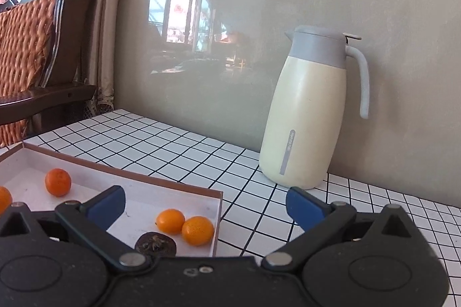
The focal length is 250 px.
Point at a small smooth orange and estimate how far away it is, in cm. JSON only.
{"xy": [198, 230], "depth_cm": 26.7}
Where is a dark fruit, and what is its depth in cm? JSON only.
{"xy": [152, 244], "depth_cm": 23.5}
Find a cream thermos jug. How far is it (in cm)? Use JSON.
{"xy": [304, 121], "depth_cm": 37.8}
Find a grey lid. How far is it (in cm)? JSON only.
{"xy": [304, 28], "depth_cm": 35.9}
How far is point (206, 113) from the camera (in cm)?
62.7
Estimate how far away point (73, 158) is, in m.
0.33
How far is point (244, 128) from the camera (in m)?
0.59
